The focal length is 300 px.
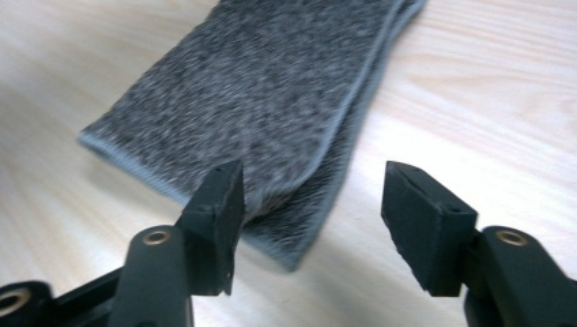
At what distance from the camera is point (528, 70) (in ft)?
0.540

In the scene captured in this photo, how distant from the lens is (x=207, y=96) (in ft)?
0.598

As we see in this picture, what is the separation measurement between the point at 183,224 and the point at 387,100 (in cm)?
13.6

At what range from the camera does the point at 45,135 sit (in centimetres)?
19.1

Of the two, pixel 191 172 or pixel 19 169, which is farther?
pixel 19 169

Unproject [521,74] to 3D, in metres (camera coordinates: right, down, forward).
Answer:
(0.130, -0.050, 0.164)

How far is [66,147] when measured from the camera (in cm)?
18.3

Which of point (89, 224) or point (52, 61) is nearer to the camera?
point (89, 224)

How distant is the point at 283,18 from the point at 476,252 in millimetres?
194

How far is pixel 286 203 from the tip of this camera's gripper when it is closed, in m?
0.035

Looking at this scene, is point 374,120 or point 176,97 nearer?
point 374,120

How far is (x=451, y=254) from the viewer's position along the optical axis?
7.0 cm

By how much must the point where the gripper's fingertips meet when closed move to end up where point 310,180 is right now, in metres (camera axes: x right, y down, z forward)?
(0.003, 0.002, 0.035)

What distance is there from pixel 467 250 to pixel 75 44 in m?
0.299

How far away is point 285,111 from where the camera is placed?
0.555 ft

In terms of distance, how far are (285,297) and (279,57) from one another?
14.2 cm

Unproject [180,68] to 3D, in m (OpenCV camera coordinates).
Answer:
(-0.072, -0.063, 0.197)

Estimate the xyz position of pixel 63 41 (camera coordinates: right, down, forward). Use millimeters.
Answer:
(-187, -101, 245)

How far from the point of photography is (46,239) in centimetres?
15.3

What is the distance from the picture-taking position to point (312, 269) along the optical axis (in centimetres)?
12.8

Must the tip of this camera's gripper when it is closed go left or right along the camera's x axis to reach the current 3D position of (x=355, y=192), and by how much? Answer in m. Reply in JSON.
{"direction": "right", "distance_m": 0.024}

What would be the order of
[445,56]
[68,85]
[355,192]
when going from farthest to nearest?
[68,85], [445,56], [355,192]

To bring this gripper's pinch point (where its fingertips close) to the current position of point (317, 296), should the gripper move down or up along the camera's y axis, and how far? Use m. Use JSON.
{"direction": "down", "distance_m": 0.049}

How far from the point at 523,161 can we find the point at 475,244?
99 millimetres

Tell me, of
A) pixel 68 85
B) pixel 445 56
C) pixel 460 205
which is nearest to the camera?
pixel 460 205

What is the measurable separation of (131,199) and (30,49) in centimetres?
19.5

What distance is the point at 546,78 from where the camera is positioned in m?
0.160
